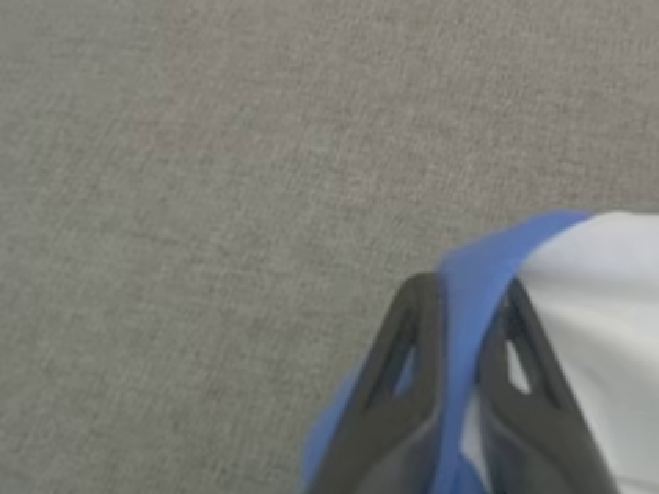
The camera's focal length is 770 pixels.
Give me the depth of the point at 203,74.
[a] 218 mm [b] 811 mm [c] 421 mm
a
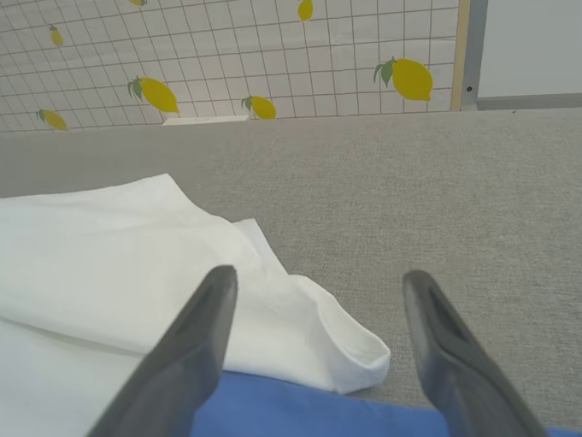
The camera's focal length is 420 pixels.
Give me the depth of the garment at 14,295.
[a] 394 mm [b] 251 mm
b
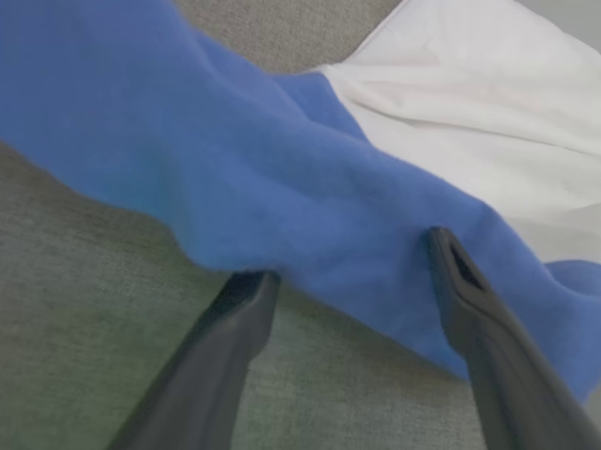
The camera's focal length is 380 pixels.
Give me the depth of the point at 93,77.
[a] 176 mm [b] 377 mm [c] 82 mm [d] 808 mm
c
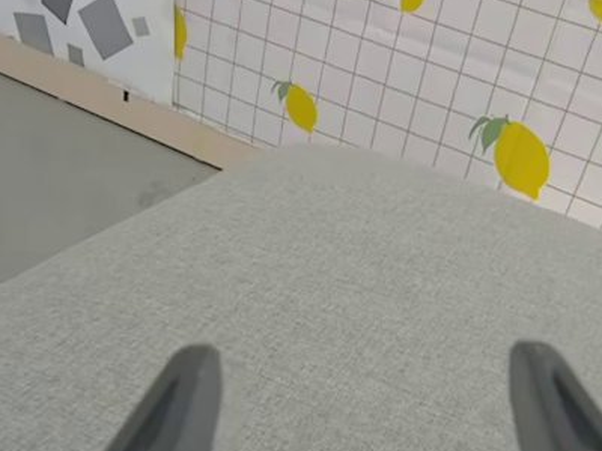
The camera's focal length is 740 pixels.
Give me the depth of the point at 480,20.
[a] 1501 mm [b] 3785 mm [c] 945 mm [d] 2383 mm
c
